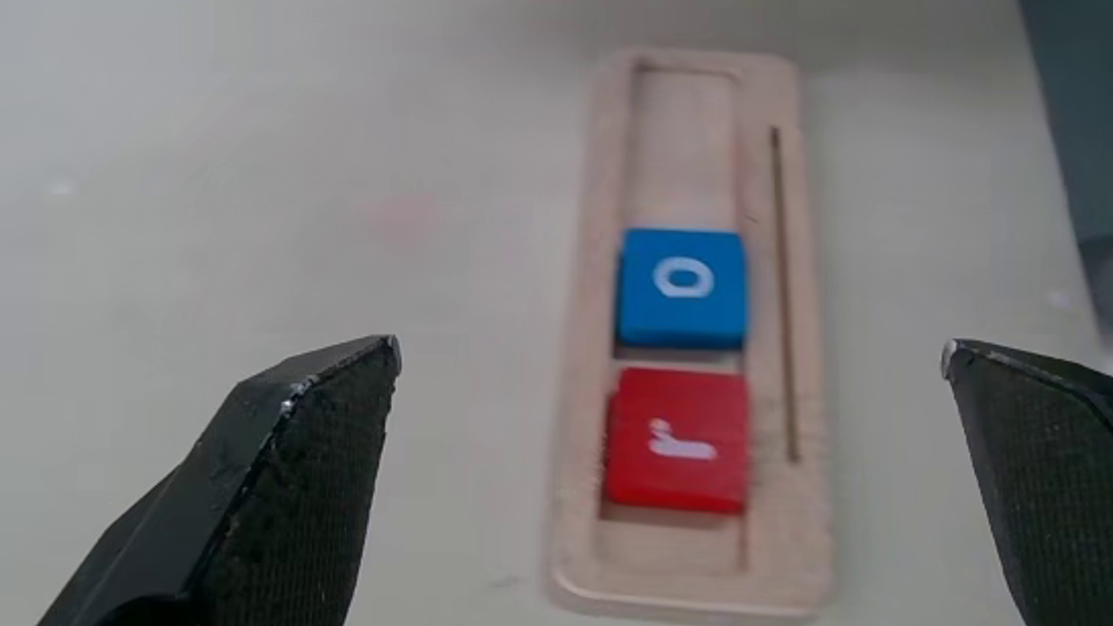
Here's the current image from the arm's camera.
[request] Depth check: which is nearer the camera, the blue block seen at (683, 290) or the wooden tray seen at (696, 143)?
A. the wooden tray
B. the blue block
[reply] B.
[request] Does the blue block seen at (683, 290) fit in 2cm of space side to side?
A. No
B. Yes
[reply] A.
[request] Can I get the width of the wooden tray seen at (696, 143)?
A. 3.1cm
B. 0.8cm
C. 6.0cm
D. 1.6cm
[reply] C.
